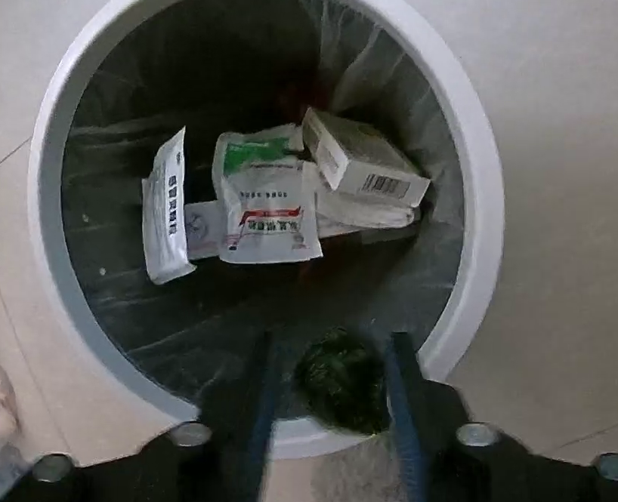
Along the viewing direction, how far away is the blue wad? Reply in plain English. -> The camera can't see the blue wad from here.
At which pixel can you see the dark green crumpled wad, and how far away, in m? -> column 343, row 383, 0.120 metres
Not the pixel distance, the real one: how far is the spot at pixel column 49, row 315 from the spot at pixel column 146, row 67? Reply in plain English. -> The Euclidean distance from the spot at pixel column 49, row 315 to the spot at pixel column 146, row 67 measures 0.485 metres.
